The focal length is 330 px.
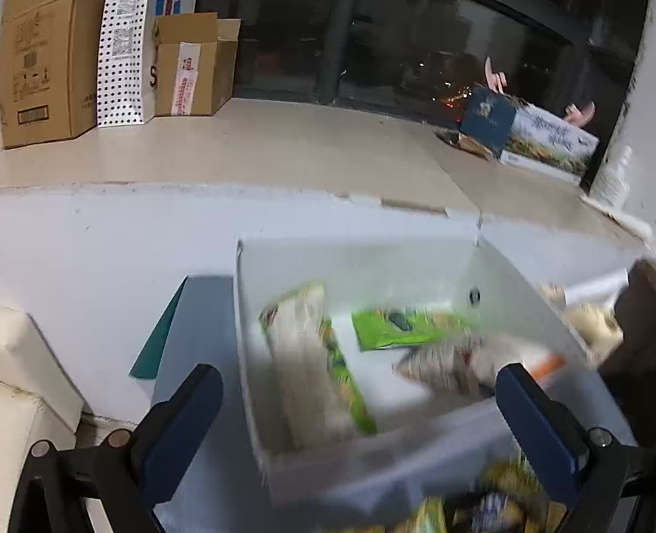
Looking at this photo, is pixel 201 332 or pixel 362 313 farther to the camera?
pixel 362 313

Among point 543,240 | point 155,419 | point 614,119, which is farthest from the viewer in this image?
point 614,119

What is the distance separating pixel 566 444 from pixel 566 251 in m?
0.52

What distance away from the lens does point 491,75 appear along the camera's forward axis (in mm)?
687

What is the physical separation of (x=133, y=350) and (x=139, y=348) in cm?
1.7

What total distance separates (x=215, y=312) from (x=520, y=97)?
3.295 feet

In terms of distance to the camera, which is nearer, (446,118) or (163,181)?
(163,181)

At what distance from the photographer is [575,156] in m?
0.65

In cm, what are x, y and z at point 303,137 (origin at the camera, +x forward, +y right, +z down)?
(53.7, -4.5, -22.0)

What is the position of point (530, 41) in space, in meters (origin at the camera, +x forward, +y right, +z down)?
(0.681, 0.579, -0.680)

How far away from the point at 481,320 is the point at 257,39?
0.81m

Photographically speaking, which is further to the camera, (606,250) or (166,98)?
(166,98)

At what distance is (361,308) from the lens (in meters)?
0.39

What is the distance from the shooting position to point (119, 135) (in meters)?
0.46

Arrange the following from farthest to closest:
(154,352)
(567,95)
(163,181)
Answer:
(567,95) → (154,352) → (163,181)

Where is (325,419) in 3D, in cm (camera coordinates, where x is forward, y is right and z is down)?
(23.3, -0.4, 11.5)

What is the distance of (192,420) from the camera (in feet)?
0.28

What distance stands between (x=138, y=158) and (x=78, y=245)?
0.488 feet

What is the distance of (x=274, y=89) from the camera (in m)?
0.78

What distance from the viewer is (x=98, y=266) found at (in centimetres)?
39.6

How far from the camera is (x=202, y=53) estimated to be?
50.1cm

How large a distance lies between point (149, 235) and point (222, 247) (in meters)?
0.10

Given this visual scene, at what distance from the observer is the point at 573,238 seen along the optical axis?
17.01 inches
